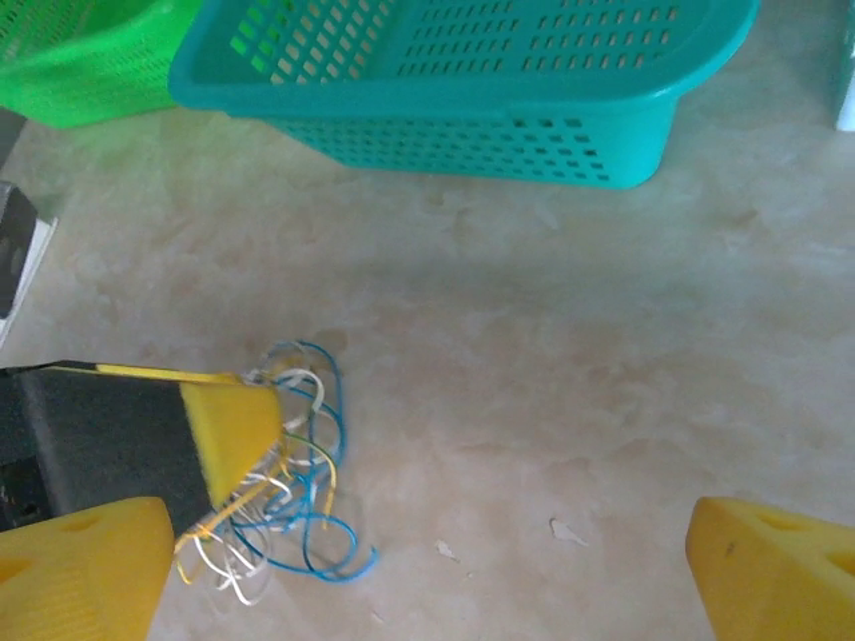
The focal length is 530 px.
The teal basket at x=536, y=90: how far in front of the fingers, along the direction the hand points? 0.110 metres
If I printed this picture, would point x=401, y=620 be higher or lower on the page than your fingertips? lower
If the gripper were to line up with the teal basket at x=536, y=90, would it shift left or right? right
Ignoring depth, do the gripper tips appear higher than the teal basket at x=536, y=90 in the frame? no
